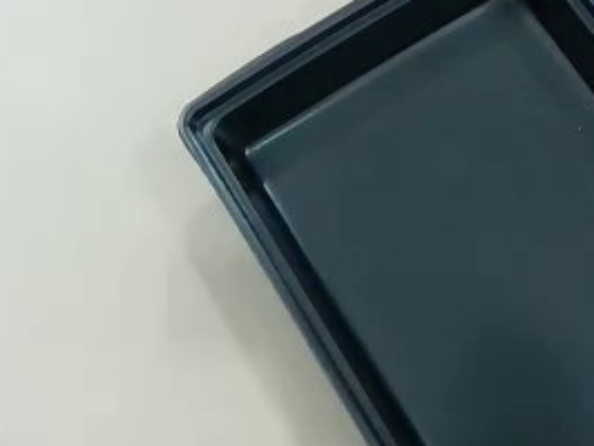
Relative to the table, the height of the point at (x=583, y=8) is 1.0 in.
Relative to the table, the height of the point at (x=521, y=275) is 0.0 in.
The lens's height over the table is 10.4 in.
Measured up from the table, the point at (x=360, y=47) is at 0.6 in.
